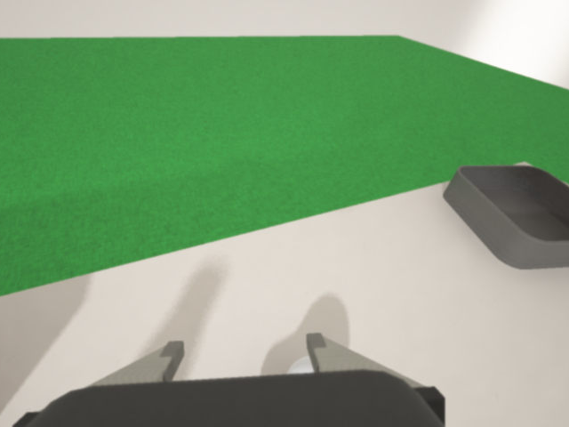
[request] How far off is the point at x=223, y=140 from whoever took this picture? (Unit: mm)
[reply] 1806 millimetres
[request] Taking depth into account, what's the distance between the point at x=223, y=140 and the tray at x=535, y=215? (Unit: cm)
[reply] 162.2 centimetres
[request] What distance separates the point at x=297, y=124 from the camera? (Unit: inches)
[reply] 81.7 inches
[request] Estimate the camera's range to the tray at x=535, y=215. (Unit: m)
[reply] 0.456 metres
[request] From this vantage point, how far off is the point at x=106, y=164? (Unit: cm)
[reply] 148.9 centimetres
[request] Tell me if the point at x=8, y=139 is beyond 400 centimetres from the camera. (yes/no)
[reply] No
